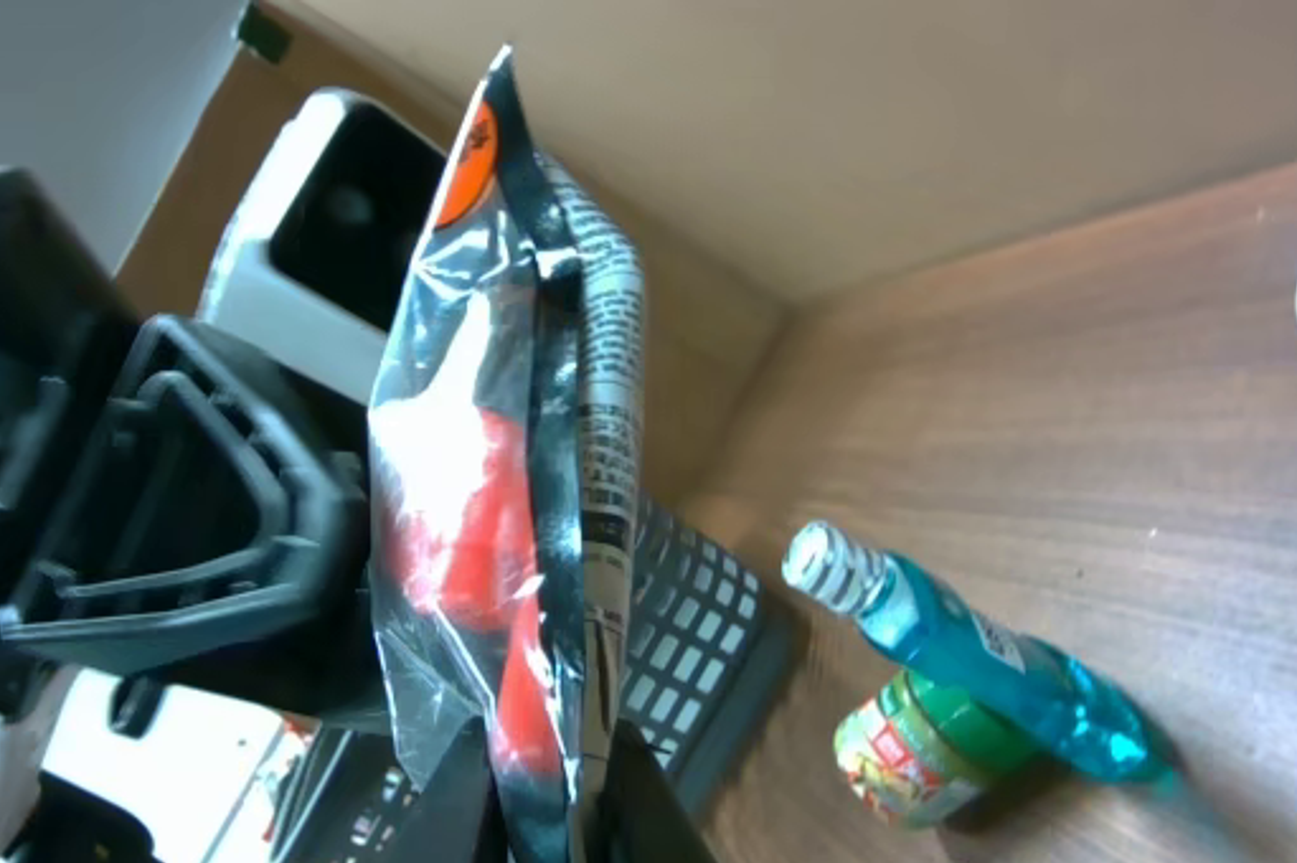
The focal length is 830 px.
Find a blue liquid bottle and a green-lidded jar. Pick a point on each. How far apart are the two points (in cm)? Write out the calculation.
Blue liquid bottle: pixel (871, 585), depth ≈ 35.0 cm
Green-lidded jar: pixel (927, 747), depth ≈ 39.8 cm
Difference across the image ≈ 9.8 cm
Depth difference = 39.8 − 35.0 = 4.8 cm
Total distance = √(difference across the image² + depth difference²) = √(9.8² + 4.8²) = 10.9 cm
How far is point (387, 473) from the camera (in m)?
0.098
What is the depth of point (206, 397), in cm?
14.1
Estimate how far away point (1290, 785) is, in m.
0.306
